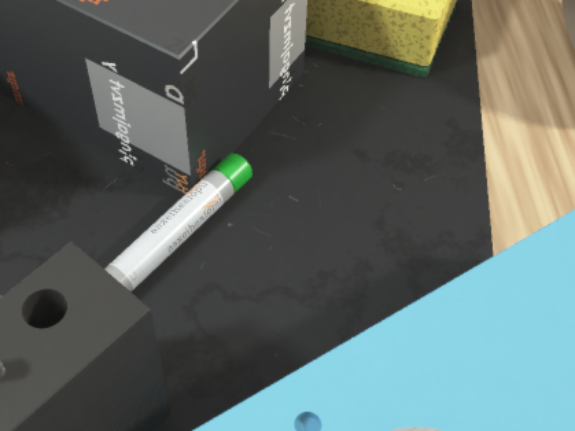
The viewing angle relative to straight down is 36°.
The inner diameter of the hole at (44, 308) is 0.013 m.
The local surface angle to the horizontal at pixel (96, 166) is 0°.
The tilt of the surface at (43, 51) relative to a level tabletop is 90°.
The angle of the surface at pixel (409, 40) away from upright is 0°.
